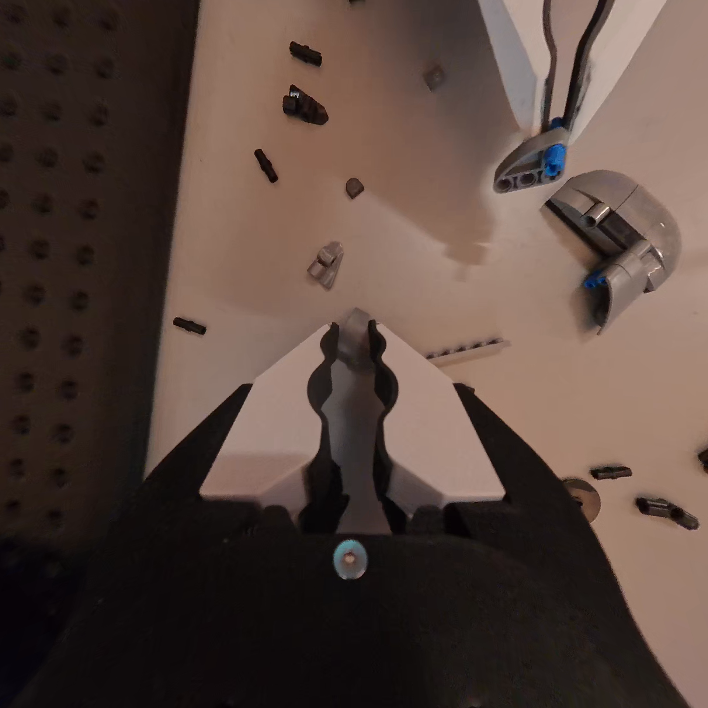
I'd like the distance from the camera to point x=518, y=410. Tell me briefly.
Estimated at 15.3 centimeters.
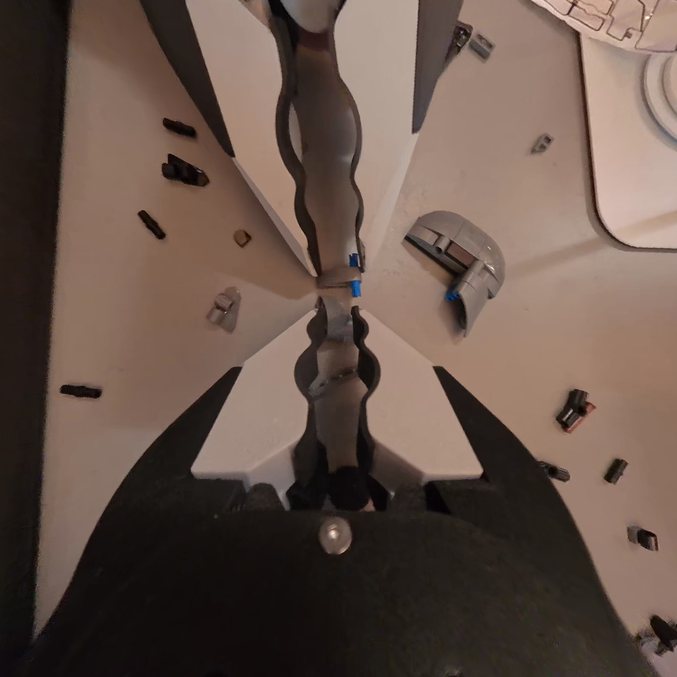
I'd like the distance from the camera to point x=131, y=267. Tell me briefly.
Estimated at 15.3 centimeters.
